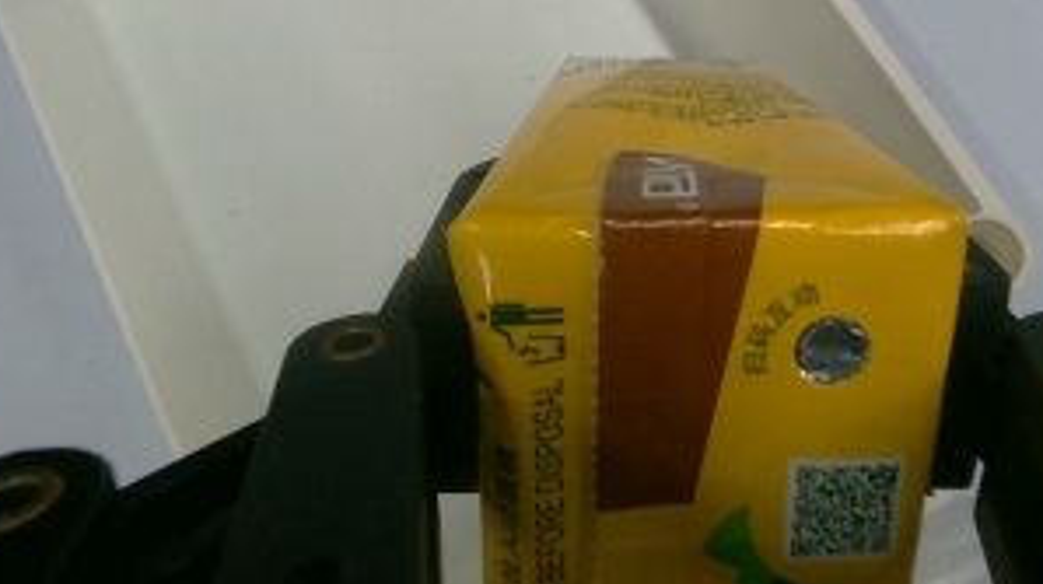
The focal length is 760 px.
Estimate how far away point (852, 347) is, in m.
0.070
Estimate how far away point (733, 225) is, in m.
0.066
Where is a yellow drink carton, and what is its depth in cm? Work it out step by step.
Location: (705, 337)
Edges: (474, 335), (950, 335)
Apparent size = 950 - 474 = 476 px
Physical size ≈ 4.4 cm
Depth = focal length * physical size / apparent size = 760 * 4.4 / 476 = 7.0 cm
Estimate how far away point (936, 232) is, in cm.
6.7
